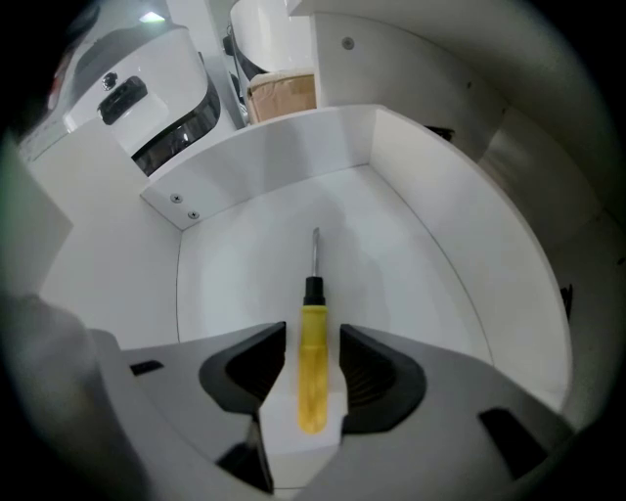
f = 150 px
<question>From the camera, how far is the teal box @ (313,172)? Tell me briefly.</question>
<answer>I can't tell, because I don't see any teal box.</answer>
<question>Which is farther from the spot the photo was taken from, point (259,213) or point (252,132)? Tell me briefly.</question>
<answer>Point (259,213) sits farther back.</answer>
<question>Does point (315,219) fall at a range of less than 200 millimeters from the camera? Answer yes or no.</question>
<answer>yes</answer>
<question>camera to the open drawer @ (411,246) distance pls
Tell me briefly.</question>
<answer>Somewhere near 132 millimeters.</answer>
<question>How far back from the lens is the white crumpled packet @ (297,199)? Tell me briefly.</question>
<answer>The camera can't see the white crumpled packet from here.</answer>
